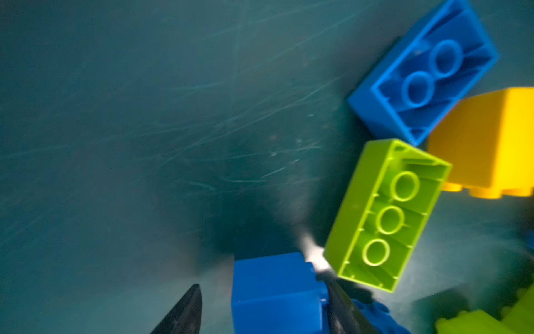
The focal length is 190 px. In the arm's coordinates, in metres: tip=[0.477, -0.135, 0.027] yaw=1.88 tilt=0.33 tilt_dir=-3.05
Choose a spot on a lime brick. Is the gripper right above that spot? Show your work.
Lime brick: pixel (384, 216)
Going straight down, the gripper lands at: (262, 289)
Offset right in the image ≈ 0.061 m
Offset up in the image ≈ 0.034 m
Image right, in the arm's axes = (cos(yaw), sin(yaw)) = (cos(1.88), sin(1.88)) = (-0.304, 0.953)
Image up, in the arm's axes = (-sin(yaw), cos(yaw)) = (-0.953, -0.304)
Move = offset right · image right + offset up · image up = 0.061 · (-0.304, 0.953) + 0.034 · (-0.953, -0.304) = (-0.051, 0.048) m
Goal = tip + move = (0.477, -0.135) + (-0.051, 0.048) = (0.426, -0.087) m
Distance to move = √((-0.051)² + 0.048²) = 0.070 m
Lined up (within 0.02 m)? 0.070 ≥ 0.02, so no
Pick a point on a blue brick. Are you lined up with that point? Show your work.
Blue brick: pixel (277, 291)
Going straight down, the gripper lands at: (262, 289)
Offset right in the image ≈ 0.005 m
Offset up in the image ≈ 0.010 m
Image right, in the arm's axes = (cos(yaw), sin(yaw)) = (cos(1.88), sin(1.88)) = (-0.304, 0.953)
Image up, in the arm's axes = (-sin(yaw), cos(yaw)) = (-0.953, -0.304)
Move = offset right · image right + offset up · image up = 0.005 · (-0.304, 0.953) + 0.010 · (-0.953, -0.304) = (-0.011, 0.002) m
Goal = tip + move = (0.477, -0.135) + (-0.011, 0.002) = (0.466, -0.133) m
Distance to move = √((-0.011)² + 0.002²) = 0.011 m
Lined up (within 0.02 m)? 0.011 < 0.02, so yes
